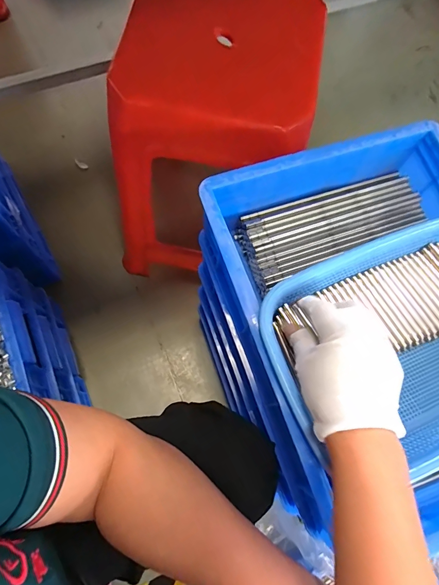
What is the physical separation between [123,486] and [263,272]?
0.276 m

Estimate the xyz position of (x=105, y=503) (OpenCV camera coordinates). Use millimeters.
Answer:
(-94, 174, 265)

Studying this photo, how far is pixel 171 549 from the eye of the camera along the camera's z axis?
0.810ft

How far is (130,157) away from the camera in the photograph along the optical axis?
1.753 feet

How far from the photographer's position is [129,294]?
2.872ft

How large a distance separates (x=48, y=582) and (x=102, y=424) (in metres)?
0.109

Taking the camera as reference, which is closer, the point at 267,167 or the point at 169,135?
the point at 267,167

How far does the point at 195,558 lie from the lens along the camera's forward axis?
243 millimetres

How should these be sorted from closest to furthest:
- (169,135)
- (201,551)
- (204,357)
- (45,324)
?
(201,551) → (169,135) → (45,324) → (204,357)

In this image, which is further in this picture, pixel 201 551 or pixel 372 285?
pixel 372 285

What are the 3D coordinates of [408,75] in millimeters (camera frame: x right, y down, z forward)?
(601, -680, 1157)

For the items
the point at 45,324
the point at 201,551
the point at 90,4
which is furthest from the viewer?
the point at 90,4

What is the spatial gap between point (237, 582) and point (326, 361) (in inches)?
6.95

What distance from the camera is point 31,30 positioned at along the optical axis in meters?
1.161

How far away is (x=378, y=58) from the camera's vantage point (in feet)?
3.888

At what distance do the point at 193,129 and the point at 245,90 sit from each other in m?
0.101

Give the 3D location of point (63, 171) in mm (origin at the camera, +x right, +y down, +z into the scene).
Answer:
(-430, -325, 972)

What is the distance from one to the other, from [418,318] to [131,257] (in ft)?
2.106

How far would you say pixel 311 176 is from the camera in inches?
17.24

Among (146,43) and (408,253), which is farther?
(146,43)

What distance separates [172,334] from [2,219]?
415mm

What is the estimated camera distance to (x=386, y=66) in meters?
1.171

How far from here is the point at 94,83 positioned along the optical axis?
0.926 metres
